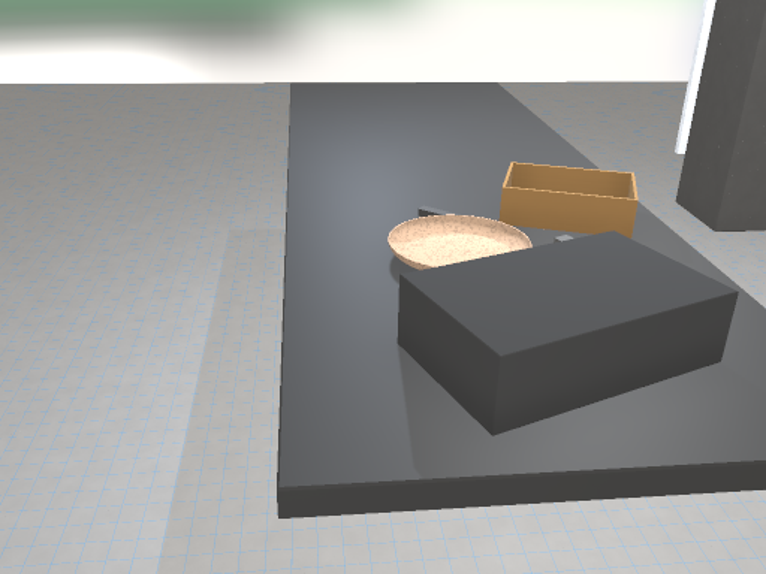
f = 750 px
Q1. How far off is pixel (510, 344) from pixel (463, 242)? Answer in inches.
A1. 15 inches

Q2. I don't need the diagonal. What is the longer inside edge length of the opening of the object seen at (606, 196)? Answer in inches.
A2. 6 inches

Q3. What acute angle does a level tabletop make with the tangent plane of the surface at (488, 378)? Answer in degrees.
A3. 90°

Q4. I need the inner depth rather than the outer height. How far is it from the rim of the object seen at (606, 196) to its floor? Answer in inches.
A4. 2 inches

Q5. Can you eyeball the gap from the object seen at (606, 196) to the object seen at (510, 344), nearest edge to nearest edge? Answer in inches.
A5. 7 inches

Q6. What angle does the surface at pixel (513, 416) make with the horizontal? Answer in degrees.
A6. 90°

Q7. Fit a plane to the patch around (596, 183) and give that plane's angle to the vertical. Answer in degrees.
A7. 0°

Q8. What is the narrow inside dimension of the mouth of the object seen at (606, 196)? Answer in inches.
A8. 4 inches

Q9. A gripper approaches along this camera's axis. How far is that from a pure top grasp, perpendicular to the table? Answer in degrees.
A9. 64°

